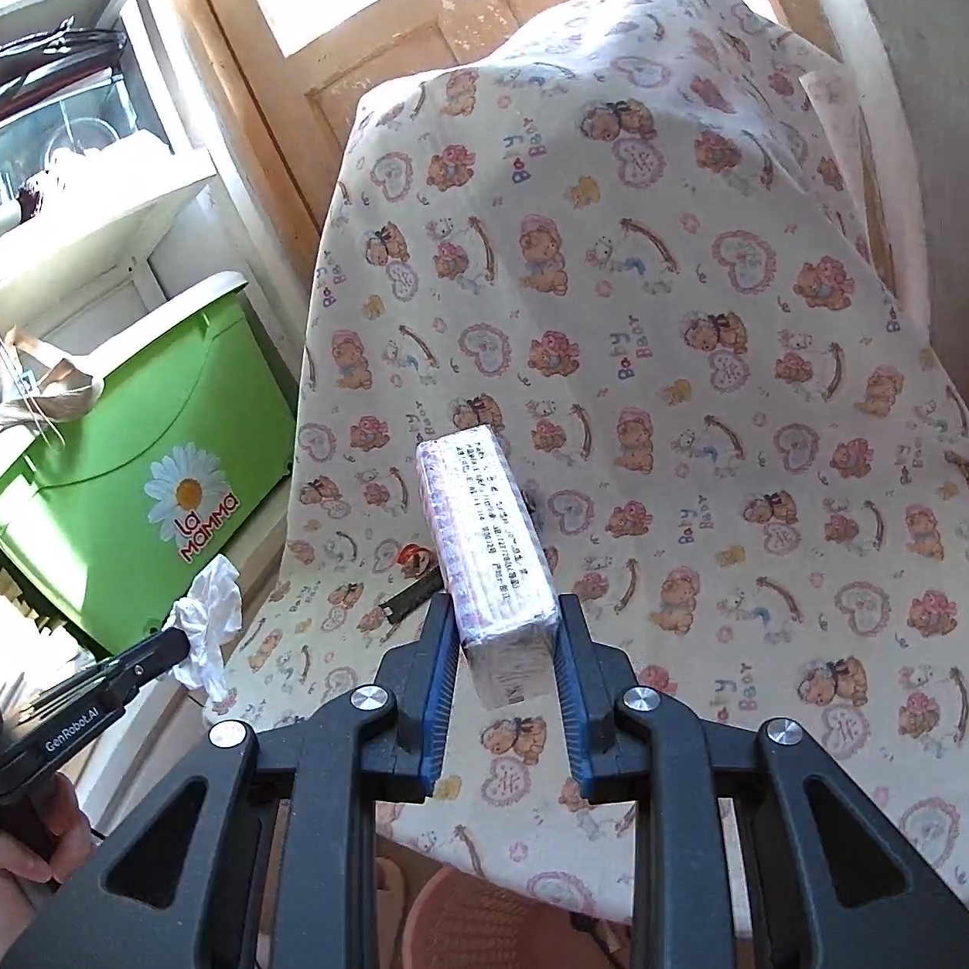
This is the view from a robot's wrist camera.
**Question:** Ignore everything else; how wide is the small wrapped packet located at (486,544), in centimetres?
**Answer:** 2.5 cm

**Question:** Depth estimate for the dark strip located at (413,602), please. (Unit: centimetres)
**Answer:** 33.7 cm

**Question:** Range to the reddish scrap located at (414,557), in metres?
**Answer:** 0.364 m

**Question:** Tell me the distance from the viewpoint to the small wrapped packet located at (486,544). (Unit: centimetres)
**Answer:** 12.0 cm

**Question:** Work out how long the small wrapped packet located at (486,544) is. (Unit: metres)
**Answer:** 0.084 m

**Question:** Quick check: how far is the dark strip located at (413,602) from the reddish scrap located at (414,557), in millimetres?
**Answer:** 40 mm

